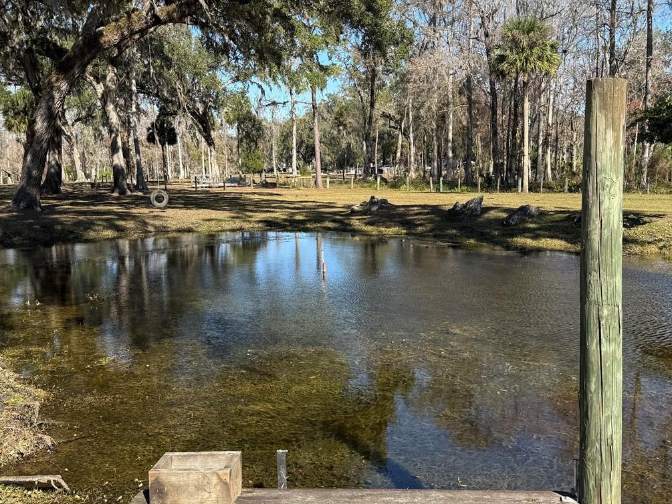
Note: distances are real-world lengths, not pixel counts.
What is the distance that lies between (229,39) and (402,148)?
48.7 meters

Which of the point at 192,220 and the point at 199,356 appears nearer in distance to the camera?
the point at 199,356

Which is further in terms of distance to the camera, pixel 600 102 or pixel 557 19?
pixel 557 19

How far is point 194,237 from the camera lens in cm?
2187

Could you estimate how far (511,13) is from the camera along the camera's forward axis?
125ft

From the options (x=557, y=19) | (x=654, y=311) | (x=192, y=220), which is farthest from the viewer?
(x=557, y=19)

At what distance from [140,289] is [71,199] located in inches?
768

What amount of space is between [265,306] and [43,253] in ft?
30.7

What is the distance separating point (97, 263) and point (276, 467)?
12.4 meters

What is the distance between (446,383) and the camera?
746 centimetres

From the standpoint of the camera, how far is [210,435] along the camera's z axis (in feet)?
19.4

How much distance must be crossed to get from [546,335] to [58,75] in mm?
18645

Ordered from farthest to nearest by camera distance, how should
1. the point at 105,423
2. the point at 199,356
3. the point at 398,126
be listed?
the point at 398,126
the point at 199,356
the point at 105,423

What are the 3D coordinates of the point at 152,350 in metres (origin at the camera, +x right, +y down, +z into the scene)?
(-2.46, 1.32, 8.70)

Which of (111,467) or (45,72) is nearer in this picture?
(111,467)

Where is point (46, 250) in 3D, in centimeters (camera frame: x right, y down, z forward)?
(-807, -3, 1823)

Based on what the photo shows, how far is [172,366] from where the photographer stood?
8.00m

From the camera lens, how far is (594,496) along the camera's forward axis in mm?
3591

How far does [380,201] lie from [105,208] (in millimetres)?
11280

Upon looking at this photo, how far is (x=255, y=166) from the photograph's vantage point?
6472cm

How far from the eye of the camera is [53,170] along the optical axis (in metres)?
33.5

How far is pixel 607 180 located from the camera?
3.62 meters

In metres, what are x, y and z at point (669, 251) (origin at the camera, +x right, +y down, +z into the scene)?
(8.40, -0.01, 16.30)
